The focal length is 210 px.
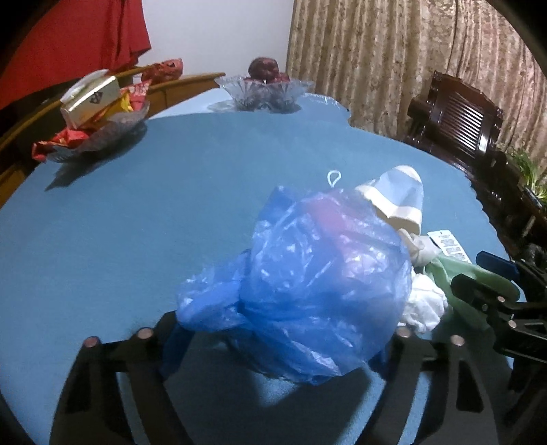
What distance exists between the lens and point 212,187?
226mm

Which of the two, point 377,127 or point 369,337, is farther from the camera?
point 377,127

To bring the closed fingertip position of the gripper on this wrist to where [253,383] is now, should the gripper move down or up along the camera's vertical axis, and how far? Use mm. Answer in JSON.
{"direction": "down", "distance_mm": 54}

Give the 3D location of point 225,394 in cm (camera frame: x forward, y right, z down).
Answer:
(9.3, -2.8, 9.4)

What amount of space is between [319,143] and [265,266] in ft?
1.026

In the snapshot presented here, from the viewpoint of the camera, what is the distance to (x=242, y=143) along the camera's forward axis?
1.015 feet

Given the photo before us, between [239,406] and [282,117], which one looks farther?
[282,117]

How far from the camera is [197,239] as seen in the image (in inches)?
6.81

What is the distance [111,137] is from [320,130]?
402 mm

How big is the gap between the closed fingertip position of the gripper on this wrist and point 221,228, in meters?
0.081

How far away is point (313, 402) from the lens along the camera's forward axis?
9.2 centimetres

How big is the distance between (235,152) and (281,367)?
0.279 meters

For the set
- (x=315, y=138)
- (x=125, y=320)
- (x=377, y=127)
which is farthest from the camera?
(x=377, y=127)

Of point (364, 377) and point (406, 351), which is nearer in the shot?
point (406, 351)

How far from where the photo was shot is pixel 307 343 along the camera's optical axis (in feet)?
0.218

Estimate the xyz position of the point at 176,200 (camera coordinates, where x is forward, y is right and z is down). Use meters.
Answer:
(0.208, -0.106, -0.036)

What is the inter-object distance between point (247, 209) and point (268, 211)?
120mm

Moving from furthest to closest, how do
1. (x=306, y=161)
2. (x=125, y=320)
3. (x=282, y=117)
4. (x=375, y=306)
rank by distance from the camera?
(x=282, y=117), (x=306, y=161), (x=125, y=320), (x=375, y=306)

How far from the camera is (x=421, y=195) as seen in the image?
183 millimetres

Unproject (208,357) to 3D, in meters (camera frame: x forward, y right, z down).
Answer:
(0.108, -0.040, 0.077)

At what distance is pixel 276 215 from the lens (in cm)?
8.2

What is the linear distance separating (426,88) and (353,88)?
2.459 feet

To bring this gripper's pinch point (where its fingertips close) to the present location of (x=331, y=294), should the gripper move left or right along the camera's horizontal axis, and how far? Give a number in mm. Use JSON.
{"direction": "right", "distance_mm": 18}

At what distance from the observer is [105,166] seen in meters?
0.269

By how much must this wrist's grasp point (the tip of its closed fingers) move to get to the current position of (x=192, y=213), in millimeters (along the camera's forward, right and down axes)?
(65, -80, -54)

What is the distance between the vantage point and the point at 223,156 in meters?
0.277

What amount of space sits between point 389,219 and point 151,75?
1.319 m
